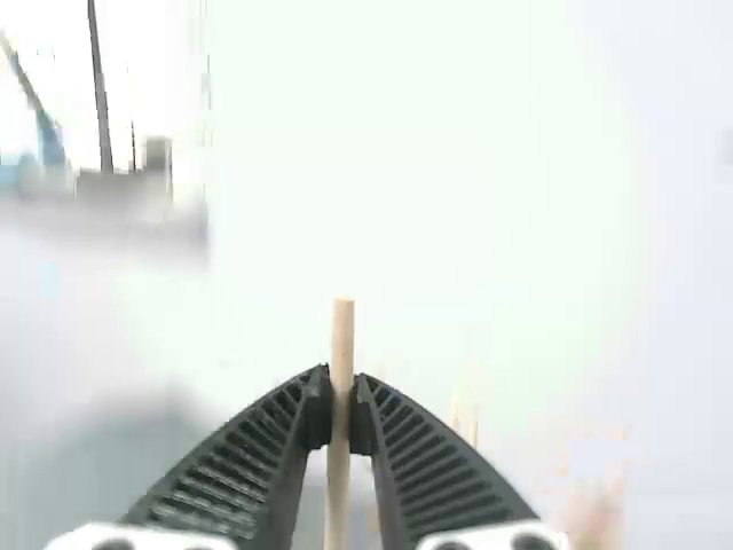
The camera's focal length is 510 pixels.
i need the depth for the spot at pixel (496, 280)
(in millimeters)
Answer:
The depth is 460 mm.
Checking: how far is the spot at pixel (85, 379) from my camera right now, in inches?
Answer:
Somewhere near 32.1 in.
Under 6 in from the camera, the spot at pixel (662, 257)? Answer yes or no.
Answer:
no
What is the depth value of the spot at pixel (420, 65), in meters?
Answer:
Estimated at 0.470 m.
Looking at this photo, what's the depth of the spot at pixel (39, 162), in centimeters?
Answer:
Around 81.3 cm.
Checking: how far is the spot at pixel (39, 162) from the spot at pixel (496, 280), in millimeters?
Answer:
Roughly 751 mm in a straight line.
